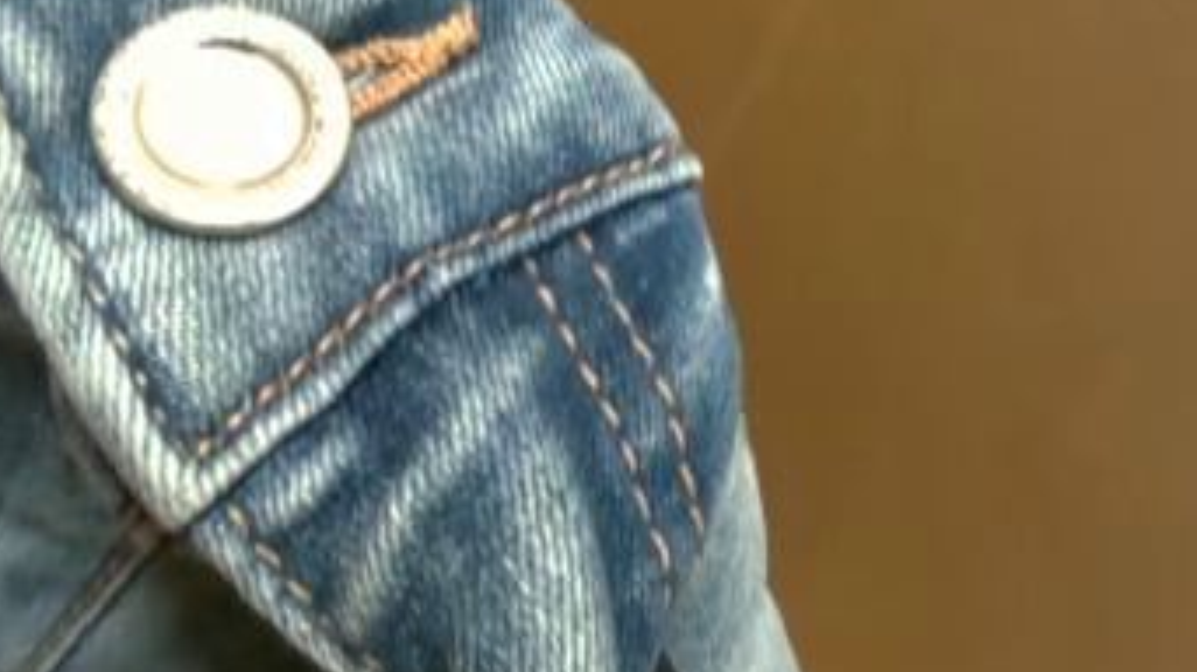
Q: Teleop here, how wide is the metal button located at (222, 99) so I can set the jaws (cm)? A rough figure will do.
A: 2
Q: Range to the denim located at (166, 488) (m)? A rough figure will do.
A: 0.07
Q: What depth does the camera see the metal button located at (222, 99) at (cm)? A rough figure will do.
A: 8
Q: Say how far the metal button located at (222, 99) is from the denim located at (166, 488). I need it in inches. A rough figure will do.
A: 1
